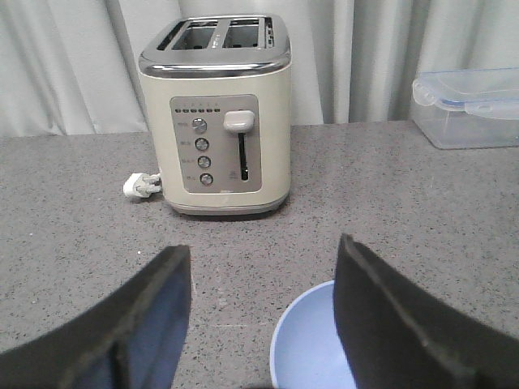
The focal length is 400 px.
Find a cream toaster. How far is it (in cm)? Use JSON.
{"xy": [215, 72], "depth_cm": 35.6}
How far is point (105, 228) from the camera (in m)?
0.46
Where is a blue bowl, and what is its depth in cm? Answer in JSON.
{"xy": [306, 352], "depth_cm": 29.0}
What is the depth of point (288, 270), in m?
0.39
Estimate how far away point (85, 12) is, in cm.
57.2
